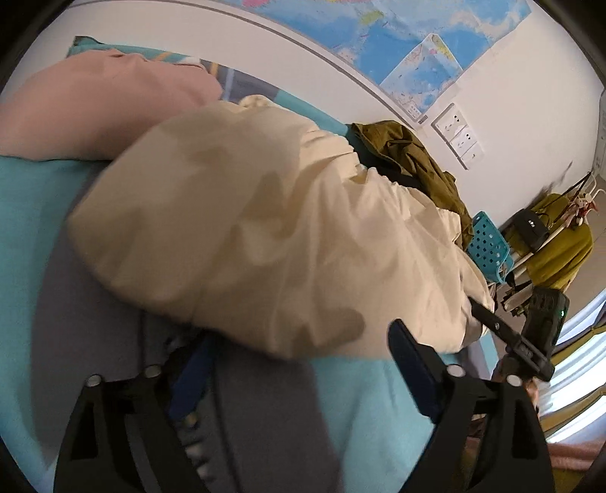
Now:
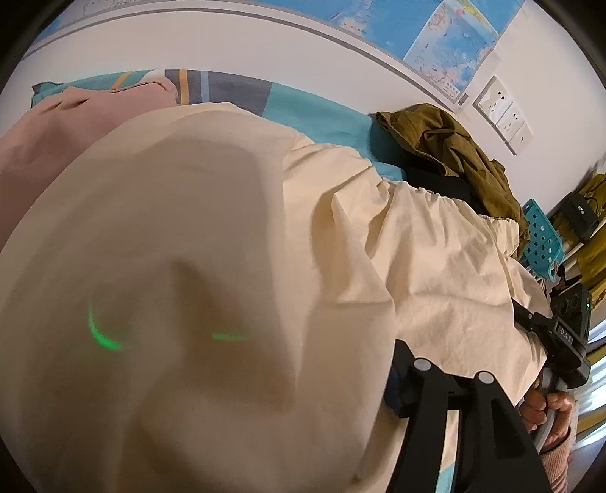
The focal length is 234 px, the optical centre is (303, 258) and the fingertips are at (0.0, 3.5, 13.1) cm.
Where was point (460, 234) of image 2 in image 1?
[411, 208]
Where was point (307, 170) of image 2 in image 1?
[318, 146]
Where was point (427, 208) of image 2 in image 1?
[390, 186]
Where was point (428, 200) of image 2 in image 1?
[390, 183]
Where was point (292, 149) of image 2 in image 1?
[307, 131]
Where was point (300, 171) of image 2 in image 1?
[313, 145]
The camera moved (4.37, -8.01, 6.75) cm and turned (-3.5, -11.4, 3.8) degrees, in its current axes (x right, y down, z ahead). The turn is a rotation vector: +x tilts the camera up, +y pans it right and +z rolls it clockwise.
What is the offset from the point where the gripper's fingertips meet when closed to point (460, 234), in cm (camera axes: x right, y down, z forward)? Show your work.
Same point in image 1: (411, 208)
Lens distortion: too large to triangulate
Depth by eye ≈ 18.6 cm
Right of the camera ≈ 15.1 cm
Down from the camera ≈ -2.3 cm
Offset = (right, down, depth) - fingertips = (15.1, -2.3, 18.6) - (0.0, 3.5, 13.1) = (15.1, -5.8, 5.5) cm
Is that point where the fingertips would close? no
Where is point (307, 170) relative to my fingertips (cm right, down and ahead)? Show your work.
Same point in image 1: (318, 146)
Lens distortion: too large to triangulate
Depth by eye ≈ 14.6 cm
Right of the camera ≈ 0.3 cm
Down from the camera ≈ -5.8 cm
Offset = (right, down, depth) - fingertips = (0.3, -5.8, 14.6) - (0.0, 3.5, 13.1) = (0.3, -9.3, 1.5) cm
Is that point where the fingertips would close? no
